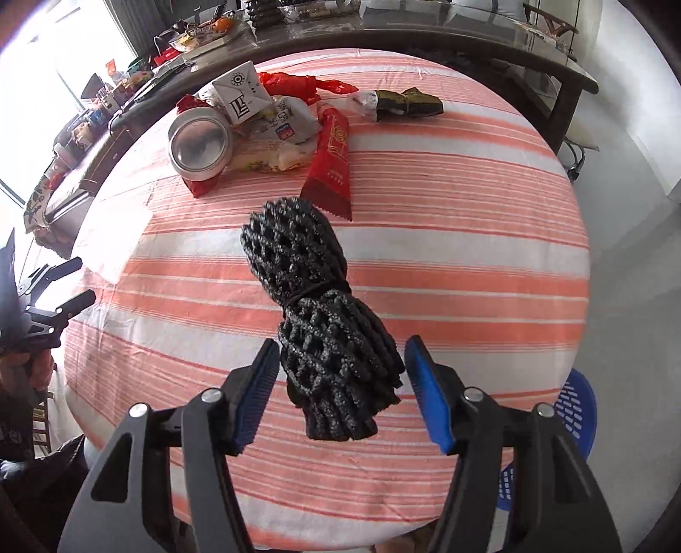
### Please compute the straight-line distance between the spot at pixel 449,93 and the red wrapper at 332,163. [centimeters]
They're about 21.9 cm apart.

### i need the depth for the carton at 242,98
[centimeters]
About 16.5 cm.

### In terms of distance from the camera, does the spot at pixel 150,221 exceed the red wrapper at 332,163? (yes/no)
yes

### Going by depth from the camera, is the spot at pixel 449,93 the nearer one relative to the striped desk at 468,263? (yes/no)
no

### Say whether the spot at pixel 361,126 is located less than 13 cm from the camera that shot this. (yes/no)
no

